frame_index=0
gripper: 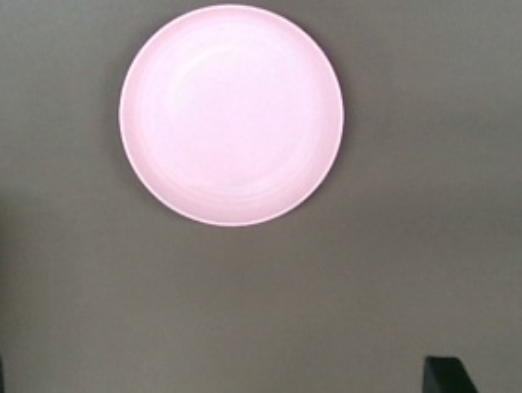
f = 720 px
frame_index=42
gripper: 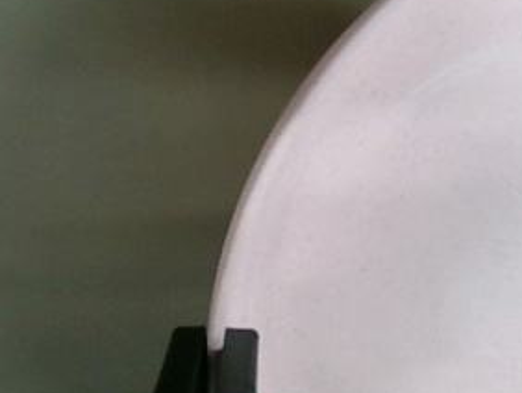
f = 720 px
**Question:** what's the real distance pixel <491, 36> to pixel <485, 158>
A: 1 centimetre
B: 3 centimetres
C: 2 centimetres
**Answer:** B

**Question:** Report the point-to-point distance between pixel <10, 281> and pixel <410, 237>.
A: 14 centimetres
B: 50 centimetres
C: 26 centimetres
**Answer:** A

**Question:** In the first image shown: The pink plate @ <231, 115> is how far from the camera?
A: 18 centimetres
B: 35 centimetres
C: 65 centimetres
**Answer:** C

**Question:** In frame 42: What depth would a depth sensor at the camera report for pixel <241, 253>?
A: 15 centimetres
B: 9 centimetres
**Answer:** A

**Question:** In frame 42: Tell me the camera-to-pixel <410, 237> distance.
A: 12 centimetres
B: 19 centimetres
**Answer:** B

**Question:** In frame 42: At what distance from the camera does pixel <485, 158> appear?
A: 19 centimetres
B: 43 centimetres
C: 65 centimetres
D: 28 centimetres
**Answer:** A

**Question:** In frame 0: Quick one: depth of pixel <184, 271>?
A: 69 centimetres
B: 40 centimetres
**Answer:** A

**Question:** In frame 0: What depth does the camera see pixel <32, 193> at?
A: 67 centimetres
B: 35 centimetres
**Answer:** A

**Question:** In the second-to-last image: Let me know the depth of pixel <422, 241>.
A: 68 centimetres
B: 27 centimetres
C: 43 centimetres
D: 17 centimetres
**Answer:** A

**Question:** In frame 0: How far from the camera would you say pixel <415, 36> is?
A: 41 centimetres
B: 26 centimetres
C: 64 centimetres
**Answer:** C

